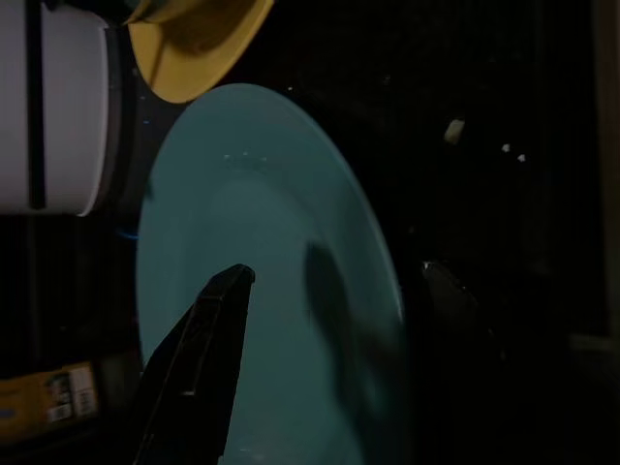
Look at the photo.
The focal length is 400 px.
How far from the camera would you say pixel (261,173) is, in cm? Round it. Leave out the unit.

16

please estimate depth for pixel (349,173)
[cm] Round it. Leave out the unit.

11

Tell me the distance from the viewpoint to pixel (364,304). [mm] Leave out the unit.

112

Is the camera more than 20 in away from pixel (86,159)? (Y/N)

N

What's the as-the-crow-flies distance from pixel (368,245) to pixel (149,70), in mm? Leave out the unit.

192

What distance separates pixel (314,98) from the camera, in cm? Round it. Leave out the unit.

14

